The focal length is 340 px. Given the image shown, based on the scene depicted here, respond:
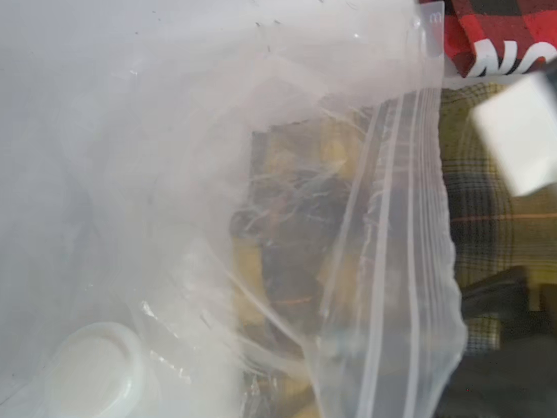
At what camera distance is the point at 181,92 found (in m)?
0.249

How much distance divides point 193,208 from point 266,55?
11.5cm

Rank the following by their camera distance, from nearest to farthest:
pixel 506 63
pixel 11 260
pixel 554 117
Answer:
pixel 554 117 < pixel 506 63 < pixel 11 260

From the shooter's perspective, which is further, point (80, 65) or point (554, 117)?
point (80, 65)

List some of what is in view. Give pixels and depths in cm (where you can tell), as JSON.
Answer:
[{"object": "zip strip", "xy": [390, 249]}, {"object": "round white valve cap", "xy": [93, 376], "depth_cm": 22.3}]

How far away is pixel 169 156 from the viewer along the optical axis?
9.54 inches

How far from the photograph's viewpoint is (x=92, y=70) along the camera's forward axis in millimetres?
254

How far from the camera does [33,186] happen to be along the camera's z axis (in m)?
0.245

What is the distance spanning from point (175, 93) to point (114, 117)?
4.2 cm

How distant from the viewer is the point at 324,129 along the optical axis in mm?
236

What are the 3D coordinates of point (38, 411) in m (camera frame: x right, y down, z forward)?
(-0.138, 0.111, 0.231)

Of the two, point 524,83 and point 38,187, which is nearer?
point 524,83

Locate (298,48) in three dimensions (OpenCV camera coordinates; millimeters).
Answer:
(16, -111, 248)

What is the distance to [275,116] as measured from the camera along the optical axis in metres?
0.242

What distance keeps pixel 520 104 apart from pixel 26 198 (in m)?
0.276

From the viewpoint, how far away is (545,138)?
3.49 inches

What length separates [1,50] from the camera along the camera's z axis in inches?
10.17

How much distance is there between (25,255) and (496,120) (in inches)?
10.61
